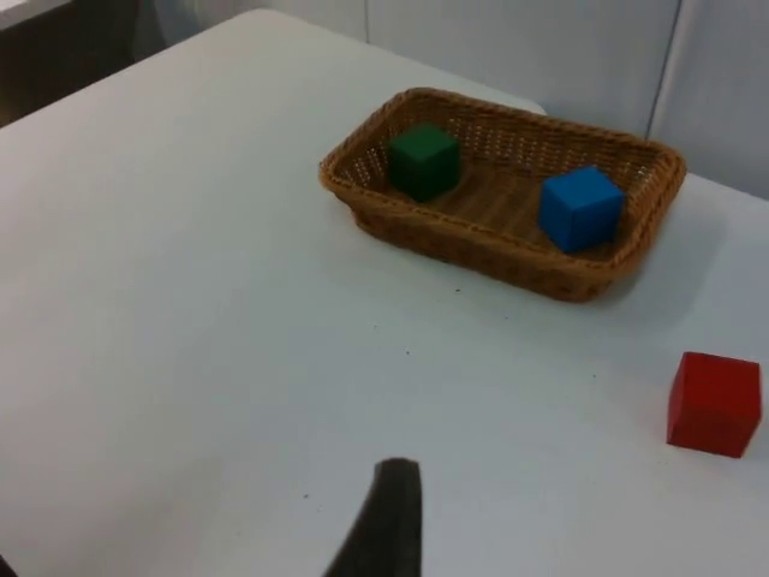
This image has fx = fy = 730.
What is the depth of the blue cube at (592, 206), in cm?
62.5
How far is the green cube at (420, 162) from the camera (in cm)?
69.9
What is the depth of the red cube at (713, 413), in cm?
49.9
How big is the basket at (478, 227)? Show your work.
True size ~ 29.3 cm
Edge pixels: (342, 142), (654, 235)
Size in pixels = sqrt((654 - 342)**2 + (235 - 142)**2) = 326 px
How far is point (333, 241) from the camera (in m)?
0.698
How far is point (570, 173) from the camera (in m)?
0.648
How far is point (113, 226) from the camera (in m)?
0.729
